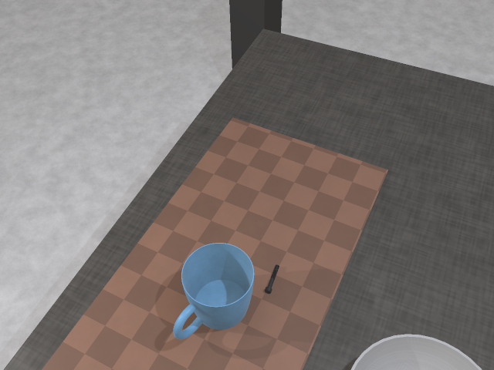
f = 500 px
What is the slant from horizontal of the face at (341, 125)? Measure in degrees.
0
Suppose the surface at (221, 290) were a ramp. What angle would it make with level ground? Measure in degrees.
0
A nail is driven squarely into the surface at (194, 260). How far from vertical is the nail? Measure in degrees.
87
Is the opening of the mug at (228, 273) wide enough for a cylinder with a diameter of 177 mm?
No
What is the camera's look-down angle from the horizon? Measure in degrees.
50
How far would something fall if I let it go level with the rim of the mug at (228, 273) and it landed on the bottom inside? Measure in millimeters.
77
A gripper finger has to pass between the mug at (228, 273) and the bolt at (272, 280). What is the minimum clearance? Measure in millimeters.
23
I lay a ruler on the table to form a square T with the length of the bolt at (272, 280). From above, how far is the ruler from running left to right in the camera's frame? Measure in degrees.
21
